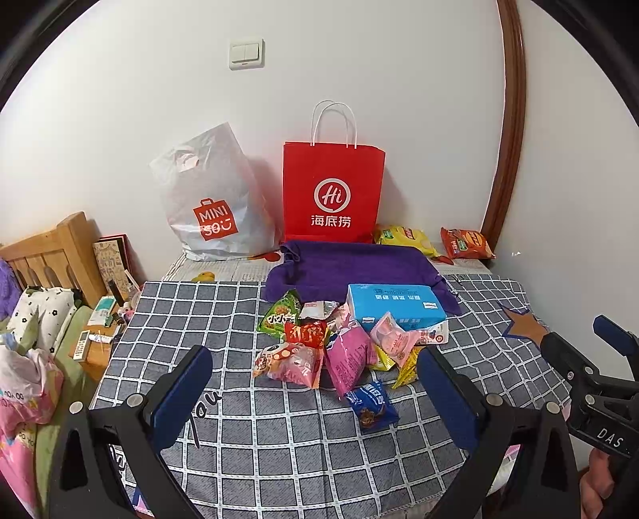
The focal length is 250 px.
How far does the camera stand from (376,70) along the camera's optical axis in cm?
44.2

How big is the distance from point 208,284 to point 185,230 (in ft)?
0.563

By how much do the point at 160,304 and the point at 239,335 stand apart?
188 mm

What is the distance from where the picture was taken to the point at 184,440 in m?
0.214

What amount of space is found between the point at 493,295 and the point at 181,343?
2.199 feet

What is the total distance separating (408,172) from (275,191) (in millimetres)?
377

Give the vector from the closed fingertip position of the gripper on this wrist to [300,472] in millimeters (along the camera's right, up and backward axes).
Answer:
(-16, -174, -73)

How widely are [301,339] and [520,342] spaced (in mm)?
430

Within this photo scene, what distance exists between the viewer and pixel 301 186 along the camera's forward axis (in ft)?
1.742

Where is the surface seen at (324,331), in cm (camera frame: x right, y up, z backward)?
(1.3, -8.0, -36.3)

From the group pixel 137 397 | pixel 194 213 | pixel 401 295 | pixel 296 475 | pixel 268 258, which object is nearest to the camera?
pixel 137 397

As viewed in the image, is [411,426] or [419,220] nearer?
[411,426]

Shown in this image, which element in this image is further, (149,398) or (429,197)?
(429,197)

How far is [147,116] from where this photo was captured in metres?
0.449

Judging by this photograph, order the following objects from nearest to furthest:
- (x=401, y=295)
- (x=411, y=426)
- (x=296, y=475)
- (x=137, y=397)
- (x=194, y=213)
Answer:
(x=137, y=397) → (x=296, y=475) → (x=411, y=426) → (x=401, y=295) → (x=194, y=213)

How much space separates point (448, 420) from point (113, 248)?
0.936 metres

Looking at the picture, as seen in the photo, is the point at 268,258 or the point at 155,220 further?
the point at 155,220

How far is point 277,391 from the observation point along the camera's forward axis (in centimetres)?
28.5

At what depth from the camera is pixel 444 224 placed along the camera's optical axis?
71.2 cm

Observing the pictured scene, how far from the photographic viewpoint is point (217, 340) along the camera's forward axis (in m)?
0.358

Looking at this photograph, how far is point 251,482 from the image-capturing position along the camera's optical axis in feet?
0.616

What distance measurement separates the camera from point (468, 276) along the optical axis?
1.785 ft

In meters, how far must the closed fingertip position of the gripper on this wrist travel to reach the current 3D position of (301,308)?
0.273

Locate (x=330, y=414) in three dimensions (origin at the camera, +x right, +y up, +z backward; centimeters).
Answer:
(1.8, -16.5, -26.4)

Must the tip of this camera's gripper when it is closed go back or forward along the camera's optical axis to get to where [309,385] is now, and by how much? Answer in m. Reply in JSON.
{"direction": "forward", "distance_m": 0.142}

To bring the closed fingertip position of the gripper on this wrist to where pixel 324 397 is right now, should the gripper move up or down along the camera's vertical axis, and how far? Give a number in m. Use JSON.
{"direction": "down", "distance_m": 0.116}

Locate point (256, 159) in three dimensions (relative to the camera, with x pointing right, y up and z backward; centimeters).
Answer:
(-15.1, 30.5, -57.3)
